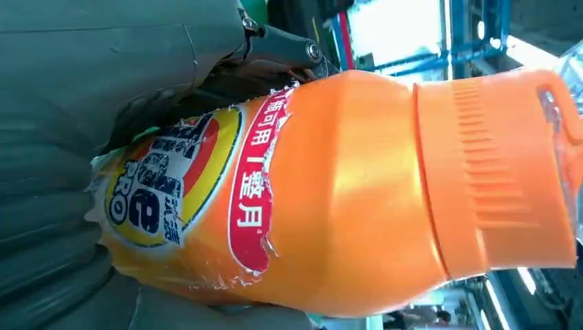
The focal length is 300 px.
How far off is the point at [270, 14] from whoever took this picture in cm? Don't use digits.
Eighty-six centimetres
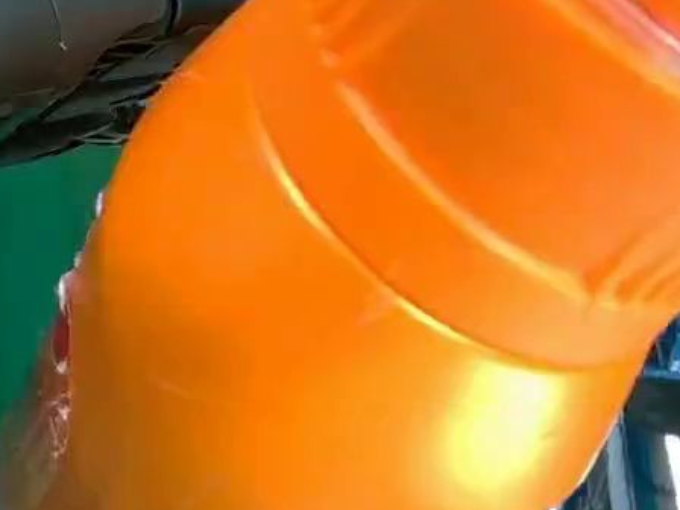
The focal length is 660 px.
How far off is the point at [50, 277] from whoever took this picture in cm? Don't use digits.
Thirty-nine centimetres
